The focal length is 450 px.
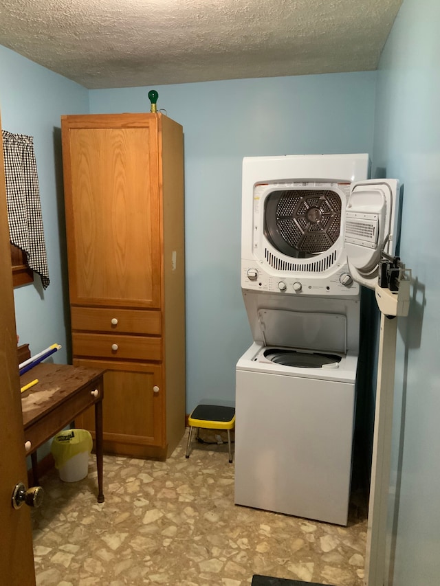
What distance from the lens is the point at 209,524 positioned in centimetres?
227

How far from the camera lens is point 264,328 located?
2.59 meters

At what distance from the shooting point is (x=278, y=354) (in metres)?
2.54

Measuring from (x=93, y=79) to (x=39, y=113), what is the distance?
462 millimetres

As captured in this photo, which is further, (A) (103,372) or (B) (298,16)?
(A) (103,372)

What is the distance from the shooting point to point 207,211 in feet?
10.0

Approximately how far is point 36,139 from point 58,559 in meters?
2.16

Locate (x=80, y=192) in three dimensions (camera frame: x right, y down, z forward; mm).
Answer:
(-810, -588, 2646)

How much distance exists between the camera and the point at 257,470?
2346 millimetres

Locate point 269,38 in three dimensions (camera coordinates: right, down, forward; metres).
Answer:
(0.24, -1.23, 2.20)

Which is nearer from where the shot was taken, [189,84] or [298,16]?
[298,16]

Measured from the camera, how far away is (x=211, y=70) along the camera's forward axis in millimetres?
2670

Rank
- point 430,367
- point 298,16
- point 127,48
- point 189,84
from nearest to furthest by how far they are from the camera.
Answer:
point 430,367, point 298,16, point 127,48, point 189,84

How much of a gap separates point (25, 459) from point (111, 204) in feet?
5.91

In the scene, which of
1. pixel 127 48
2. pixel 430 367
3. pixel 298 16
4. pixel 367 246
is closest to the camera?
pixel 430 367

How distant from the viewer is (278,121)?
2855mm

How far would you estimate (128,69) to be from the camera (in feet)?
8.74

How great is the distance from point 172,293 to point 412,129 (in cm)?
171

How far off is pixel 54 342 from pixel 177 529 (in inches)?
53.2

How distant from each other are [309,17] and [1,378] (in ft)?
6.25

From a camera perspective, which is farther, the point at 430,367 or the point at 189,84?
the point at 189,84

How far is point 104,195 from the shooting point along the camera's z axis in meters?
2.62

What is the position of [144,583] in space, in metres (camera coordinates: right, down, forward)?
(-0.32, 1.23, 1.92)
